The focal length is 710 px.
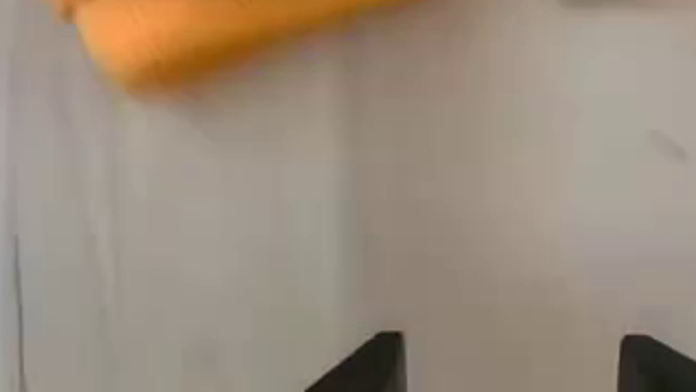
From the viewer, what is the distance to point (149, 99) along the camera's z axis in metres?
0.159

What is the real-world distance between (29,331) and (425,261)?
86 millimetres

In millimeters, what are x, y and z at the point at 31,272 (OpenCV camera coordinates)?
(-66, 17, 161)

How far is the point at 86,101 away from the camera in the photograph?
6.34 inches

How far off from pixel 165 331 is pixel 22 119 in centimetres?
5.4

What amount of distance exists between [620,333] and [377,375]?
0.267ft

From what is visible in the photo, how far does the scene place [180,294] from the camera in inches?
6.20

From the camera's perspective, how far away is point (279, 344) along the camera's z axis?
15.5 cm

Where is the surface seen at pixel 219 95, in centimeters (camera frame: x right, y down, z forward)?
(-2.6, -2.1, 15.8)

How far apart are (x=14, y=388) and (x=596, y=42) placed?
0.145 metres

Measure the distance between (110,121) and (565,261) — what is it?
0.331 ft

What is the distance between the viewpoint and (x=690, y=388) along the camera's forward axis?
0.078 metres

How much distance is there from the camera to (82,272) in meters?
0.160

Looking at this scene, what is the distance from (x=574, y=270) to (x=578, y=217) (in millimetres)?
11

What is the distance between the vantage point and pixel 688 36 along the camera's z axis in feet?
0.479

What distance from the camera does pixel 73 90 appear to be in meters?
0.162

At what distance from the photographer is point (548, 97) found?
0.149 meters

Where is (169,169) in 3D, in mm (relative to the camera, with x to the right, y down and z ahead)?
(-37, -5, 159)
